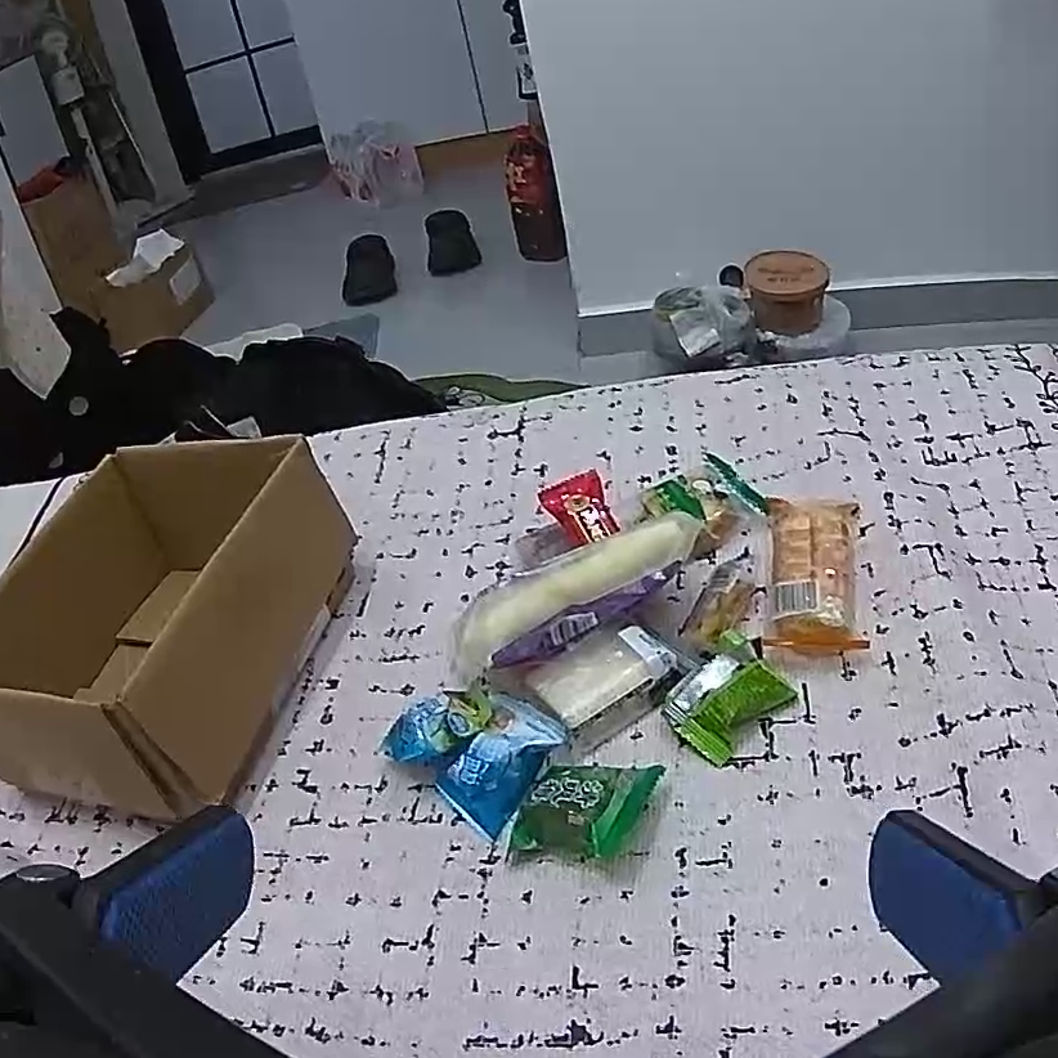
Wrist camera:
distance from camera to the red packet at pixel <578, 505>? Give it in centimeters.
About 50.5cm.
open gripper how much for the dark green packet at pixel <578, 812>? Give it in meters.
About 0.051m.
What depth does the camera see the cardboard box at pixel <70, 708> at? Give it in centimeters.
About 38.4cm.
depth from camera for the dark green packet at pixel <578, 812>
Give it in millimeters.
About 379mm.
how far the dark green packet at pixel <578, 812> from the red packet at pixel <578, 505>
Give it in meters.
About 0.183m.
